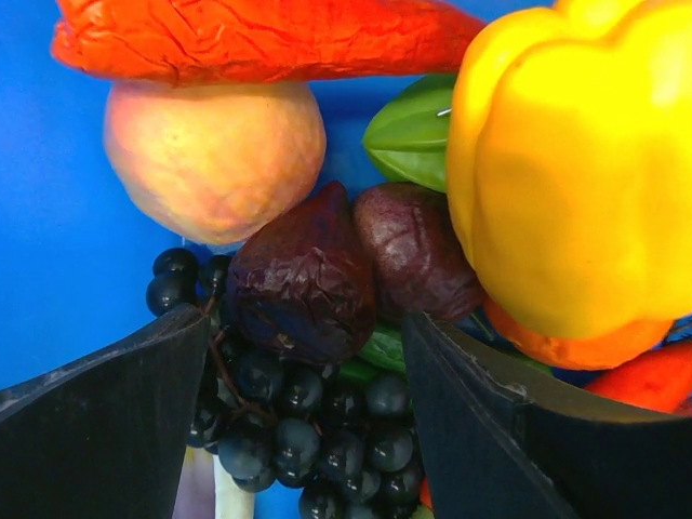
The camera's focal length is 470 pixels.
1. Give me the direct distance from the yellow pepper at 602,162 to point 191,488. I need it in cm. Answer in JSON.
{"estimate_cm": 18.4}
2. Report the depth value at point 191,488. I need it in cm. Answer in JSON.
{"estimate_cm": 18.6}
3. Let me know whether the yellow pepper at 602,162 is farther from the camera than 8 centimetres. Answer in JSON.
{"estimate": true}
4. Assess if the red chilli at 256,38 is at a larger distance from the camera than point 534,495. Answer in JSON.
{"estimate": true}
